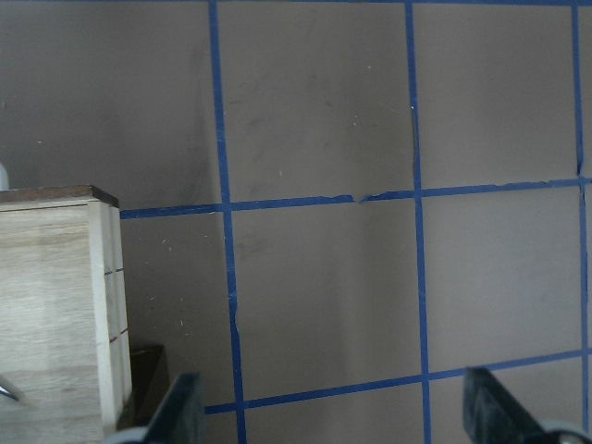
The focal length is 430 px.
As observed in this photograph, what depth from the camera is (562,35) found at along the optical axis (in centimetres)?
55.9

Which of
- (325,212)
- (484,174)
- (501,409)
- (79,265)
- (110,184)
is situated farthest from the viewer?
(484,174)

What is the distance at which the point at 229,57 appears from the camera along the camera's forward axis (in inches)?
19.21

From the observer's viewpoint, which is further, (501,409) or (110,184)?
(110,184)

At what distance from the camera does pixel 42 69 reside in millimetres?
455

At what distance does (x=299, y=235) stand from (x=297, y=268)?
40mm

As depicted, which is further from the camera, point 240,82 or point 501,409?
point 240,82

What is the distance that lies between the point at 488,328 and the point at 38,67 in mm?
620

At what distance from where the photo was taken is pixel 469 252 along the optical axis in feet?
1.818

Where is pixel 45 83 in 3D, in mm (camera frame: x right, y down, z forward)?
(-268, -151, 457)

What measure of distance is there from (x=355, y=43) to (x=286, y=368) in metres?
0.400

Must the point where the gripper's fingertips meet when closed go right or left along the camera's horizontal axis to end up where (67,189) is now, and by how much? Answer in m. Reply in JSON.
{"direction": "left", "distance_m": 0.181}

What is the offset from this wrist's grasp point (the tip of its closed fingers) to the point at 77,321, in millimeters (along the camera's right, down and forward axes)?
(-199, 24, 203)

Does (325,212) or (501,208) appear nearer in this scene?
(325,212)

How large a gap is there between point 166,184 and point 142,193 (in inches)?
1.07

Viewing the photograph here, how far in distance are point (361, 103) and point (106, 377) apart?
394mm

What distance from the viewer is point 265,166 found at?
0.503 m

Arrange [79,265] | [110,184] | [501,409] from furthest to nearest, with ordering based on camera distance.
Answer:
[110,184]
[79,265]
[501,409]

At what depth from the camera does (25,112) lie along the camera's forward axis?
45.5 cm

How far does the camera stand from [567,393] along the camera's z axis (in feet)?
1.948

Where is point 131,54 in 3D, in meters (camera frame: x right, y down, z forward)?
(-0.181, -0.187, 0.470)

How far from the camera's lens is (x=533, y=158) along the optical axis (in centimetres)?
56.3

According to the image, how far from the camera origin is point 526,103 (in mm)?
556

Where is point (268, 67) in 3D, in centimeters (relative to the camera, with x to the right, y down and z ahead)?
(-3.3, -18.2, 49.6)

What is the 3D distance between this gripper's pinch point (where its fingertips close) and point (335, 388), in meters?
0.402

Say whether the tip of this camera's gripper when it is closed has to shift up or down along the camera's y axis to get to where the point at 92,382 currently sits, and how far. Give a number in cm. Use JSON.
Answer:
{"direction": "down", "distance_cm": 7.6}

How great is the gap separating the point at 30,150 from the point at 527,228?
60.6 cm
